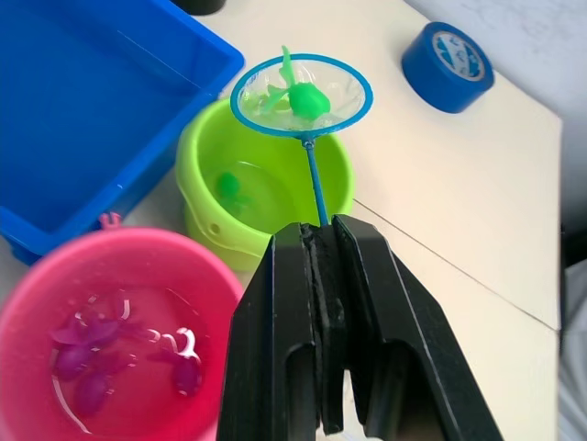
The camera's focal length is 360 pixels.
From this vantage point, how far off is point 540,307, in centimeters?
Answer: 39.0 centimetres
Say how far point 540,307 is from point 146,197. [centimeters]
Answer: 41.7 centimetres
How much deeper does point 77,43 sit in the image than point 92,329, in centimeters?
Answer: 9.3 centimetres
